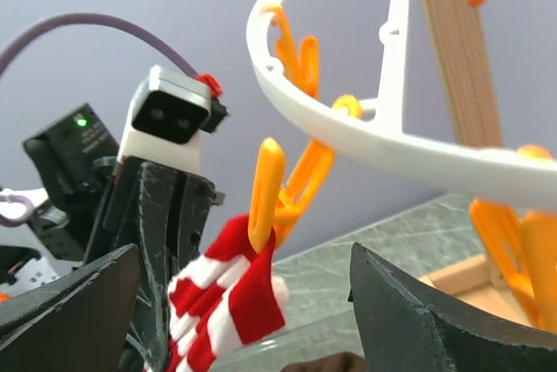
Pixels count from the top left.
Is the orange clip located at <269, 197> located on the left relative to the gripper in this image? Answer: No
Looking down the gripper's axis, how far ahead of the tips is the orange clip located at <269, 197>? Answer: About 0.032 m
